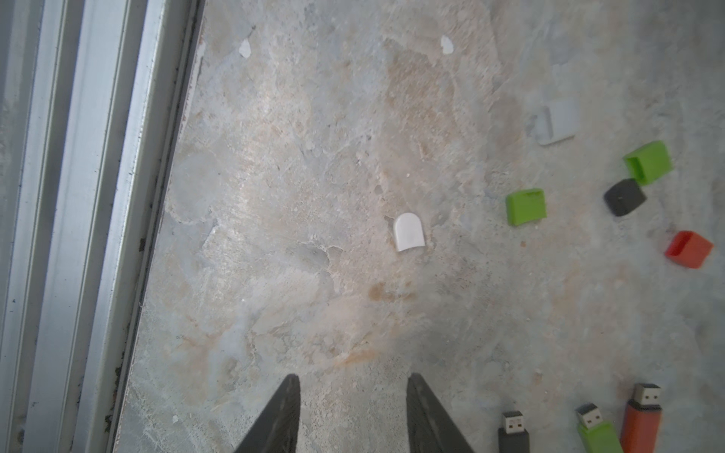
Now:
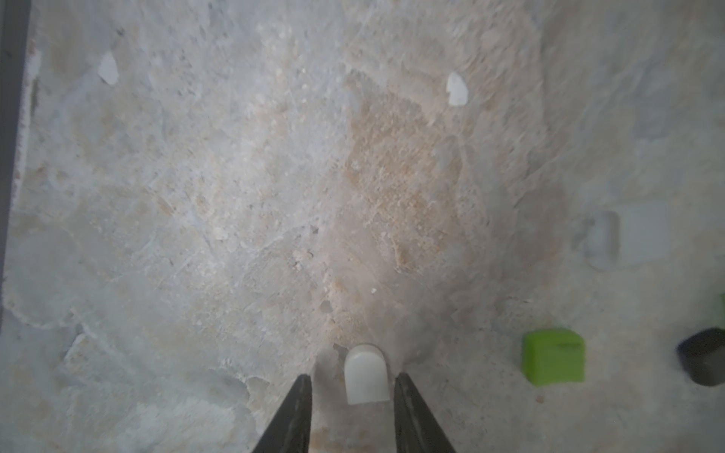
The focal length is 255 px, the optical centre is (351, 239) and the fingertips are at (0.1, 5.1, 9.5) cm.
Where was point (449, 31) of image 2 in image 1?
[439, 12]
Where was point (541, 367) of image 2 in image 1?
[518, 210]
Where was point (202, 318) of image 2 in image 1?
[297, 205]
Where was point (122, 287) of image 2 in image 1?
[246, 188]
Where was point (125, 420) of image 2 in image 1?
[242, 291]
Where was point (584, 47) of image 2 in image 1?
[514, 15]
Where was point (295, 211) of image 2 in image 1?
[356, 126]
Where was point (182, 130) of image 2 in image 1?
[287, 81]
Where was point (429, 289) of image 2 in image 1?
[442, 171]
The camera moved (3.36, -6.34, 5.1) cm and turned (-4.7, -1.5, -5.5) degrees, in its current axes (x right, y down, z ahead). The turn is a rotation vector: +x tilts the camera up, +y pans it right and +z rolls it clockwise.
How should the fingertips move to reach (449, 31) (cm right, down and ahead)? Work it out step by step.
In image 1: (439, 12)
Lens distortion: small, but non-square pixels can throw off triangulation
Estimated depth ≈ 8.1 cm
Right of the camera ≈ 3.1 cm
Down from the camera ≈ -6.2 cm
Offset = (right, down, depth) − fingertips = (3.1, -6.2, 8.1) − (0.1, 5.1, 9.5) = (3.0, -11.3, -1.4) cm
Between the fingers? no
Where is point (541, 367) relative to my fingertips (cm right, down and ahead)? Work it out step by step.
In image 1: (518, 210)
Lens distortion: small
Corrected for the turn = (518, 210) rotated by (4.7, 1.5, 5.5) degrees = (533, 205)
Parallax in y = 205 − 367 = -162 px
Pixels from centre = 205 − 239 = -34 px
Depth = (focal length × move down − pixels from centre × move ahead) / parallax = (255 × (-6.34) − (-34) × 5.1) / (-162) = (-1616.7 − (-173.4)) / (-162) = -1443.3 / (-162) = 8.9 cm
Right of the camera ≈ 6.7 cm
Down from the camera ≈ 4.2 cm
Offset = (right, down, depth) − fingertips = (6.7, 4.2, 8.9) − (0.1, 5.1, 9.5) = (6.6, -0.9, -0.6) cm
Between the fingers? no
